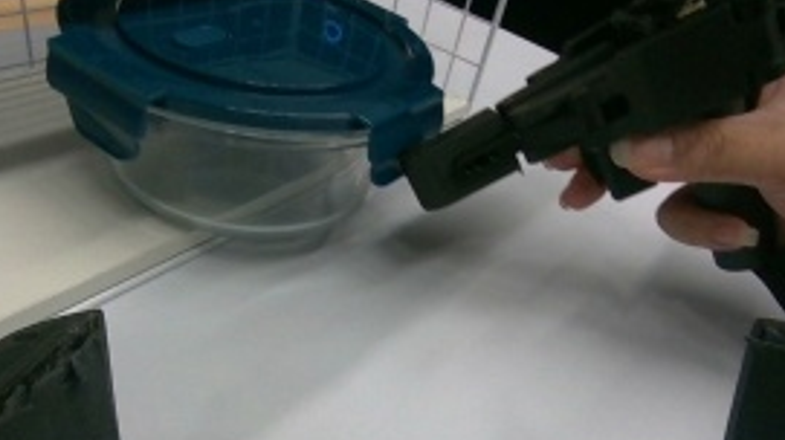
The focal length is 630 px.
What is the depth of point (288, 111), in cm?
21.9
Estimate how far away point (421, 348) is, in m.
0.258
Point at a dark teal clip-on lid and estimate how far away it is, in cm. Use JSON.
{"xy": [236, 47], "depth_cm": 27.4}
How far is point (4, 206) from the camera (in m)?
0.245
